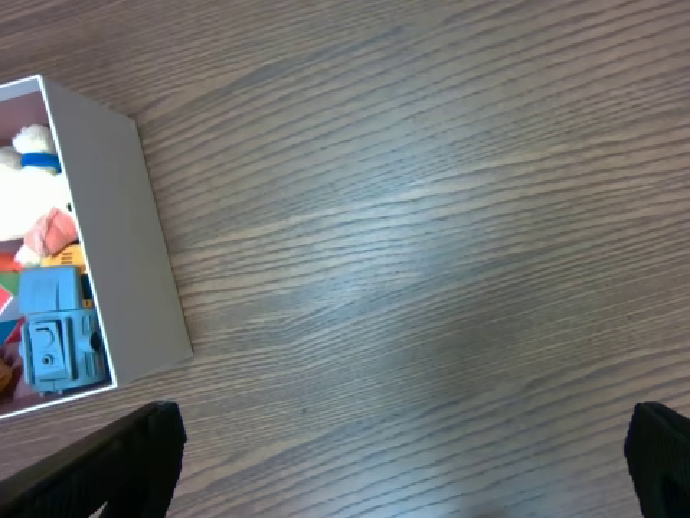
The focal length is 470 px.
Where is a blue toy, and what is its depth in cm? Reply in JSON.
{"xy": [61, 332], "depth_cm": 29.3}
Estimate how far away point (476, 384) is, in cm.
35.0
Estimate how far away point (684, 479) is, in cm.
7.6
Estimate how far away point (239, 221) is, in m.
0.36
